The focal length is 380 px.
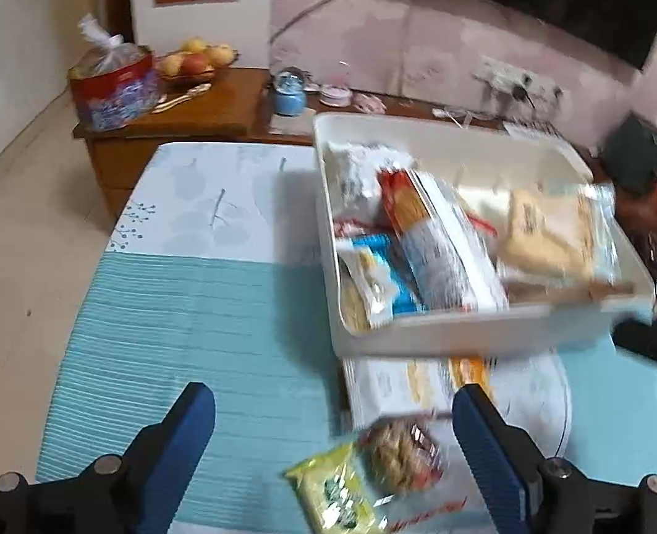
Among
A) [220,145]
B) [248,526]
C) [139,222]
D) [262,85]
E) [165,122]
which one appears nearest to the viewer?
[248,526]

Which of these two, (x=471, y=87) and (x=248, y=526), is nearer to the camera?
(x=248, y=526)

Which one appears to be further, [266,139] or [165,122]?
[266,139]

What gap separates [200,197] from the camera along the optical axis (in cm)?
40.5

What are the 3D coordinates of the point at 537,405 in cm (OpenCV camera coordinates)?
(18.5, 11.9, 28.4)

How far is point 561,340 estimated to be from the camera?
28.5 cm

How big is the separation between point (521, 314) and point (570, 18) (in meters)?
1.342

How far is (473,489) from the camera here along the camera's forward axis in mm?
235

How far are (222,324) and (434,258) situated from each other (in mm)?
180

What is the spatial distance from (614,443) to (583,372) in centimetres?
8.2

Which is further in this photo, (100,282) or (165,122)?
(165,122)

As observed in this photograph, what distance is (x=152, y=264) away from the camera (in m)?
0.339

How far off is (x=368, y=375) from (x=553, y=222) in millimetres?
245

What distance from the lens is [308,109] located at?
1.167 m

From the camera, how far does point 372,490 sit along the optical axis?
0.233 m

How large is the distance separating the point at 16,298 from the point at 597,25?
2.280 metres

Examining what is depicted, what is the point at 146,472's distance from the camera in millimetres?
68

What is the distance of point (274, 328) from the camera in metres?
0.311

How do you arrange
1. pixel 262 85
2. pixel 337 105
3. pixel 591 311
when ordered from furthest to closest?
pixel 337 105
pixel 262 85
pixel 591 311

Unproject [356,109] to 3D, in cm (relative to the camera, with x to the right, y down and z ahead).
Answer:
(9.2, -52.0, 117.4)

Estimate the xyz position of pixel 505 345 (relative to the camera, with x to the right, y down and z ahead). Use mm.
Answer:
(140, 60, 273)

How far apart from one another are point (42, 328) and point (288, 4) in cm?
132.4

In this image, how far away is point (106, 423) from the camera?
238 millimetres
